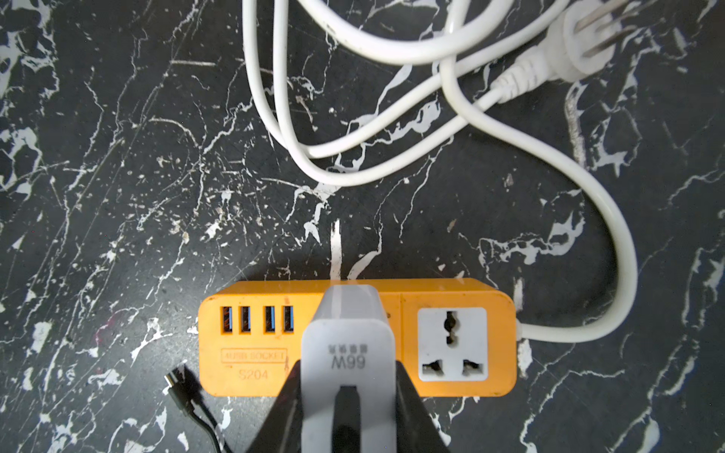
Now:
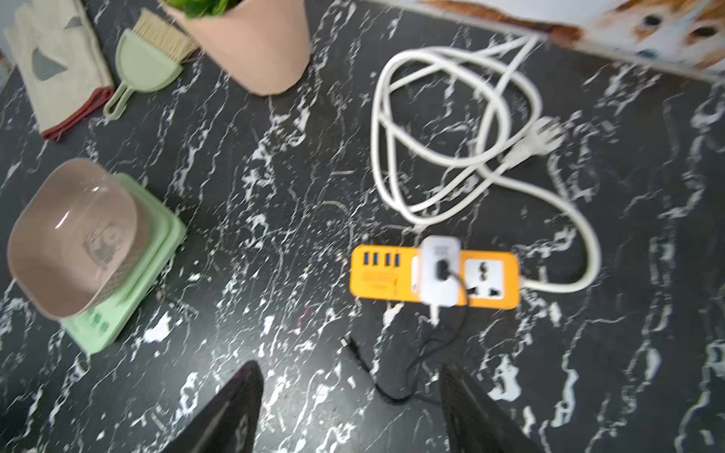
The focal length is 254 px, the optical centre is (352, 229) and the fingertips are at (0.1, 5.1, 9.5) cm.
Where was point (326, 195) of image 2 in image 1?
[158, 106]
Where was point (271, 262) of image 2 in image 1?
[47, 224]
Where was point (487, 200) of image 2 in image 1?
[449, 152]
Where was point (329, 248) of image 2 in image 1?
[159, 209]
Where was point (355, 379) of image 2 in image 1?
[190, 437]
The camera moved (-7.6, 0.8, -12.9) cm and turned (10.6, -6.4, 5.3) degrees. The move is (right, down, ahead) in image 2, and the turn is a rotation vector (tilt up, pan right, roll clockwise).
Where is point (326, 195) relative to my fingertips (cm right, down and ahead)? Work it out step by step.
In image 1: (158, 106)
Lens distortion: small
Corrected for the turn = (158, 106) rotated by (-10.6, 6.4, -5.3) degrees = (202, 181)
Parallax in x = 202 - 326 = -124 px
Pixels from centre = 202 - 352 = -150 px
Depth = (focal length × move right - pixels from centre × move ahead) / parallax = (254 × (-7.6) - (-150) × (-12.9)) / (-124) = (-1930.4 - 1935) / (-124) = -3865.4 / (-124) = 31.2 cm
Right of the camera ≈ -3.1 cm
Down from the camera ≈ -3.9 cm
Offset = (right, down, depth) - fingertips = (-3.1, -3.9, 31.2) - (0.1, 5.1, 9.5) = (-3.2, -9.0, 21.7) cm
If I closed now, would that point be between the fingertips? no
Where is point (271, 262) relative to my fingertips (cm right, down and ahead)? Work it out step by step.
In image 1: (47, 224)
Lens distortion: small
Corrected for the turn = (47, 224) rotated by (-10.6, 6.4, -5.3) degrees = (105, 294)
Parallax in x = 105 - 271 = -166 px
Pixels from centre = 105 - 352 = -247 px
Depth = (focal length × move right - pixels from centre × move ahead) / parallax = (254 × (-7.6) - (-247) × (-12.9)) / (-166) = (-1930.4 - 3186.3) / (-166) = -5116.7 / (-166) = 30.8 cm
Right of the camera ≈ -9.8 cm
Down from the camera ≈ 3.7 cm
Offset = (right, down, depth) - fingertips = (-9.8, 3.7, 30.8) - (0.1, 5.1, 9.5) = (-9.9, -1.4, 21.3) cm
If I closed now, would that point be between the fingertips? no
